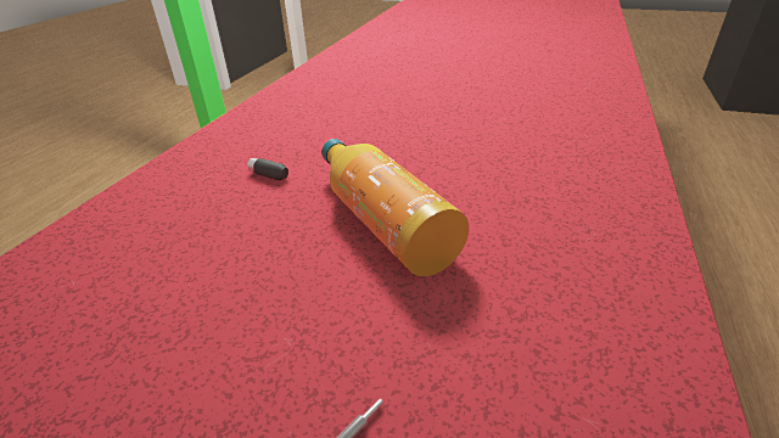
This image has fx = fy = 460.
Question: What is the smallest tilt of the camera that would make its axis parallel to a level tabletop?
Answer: 35°

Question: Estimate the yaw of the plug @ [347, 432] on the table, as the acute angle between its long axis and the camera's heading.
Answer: 43°

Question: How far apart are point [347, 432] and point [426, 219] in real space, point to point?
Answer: 169 millimetres

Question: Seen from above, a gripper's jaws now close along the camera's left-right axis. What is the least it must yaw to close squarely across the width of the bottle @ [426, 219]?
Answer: 30°

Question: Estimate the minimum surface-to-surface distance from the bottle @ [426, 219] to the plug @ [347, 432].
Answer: 117 millimetres

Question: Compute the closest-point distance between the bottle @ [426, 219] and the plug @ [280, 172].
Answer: 47 millimetres

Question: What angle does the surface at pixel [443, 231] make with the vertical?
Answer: 0°

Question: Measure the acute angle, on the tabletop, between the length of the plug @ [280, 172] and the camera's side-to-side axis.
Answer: 28°

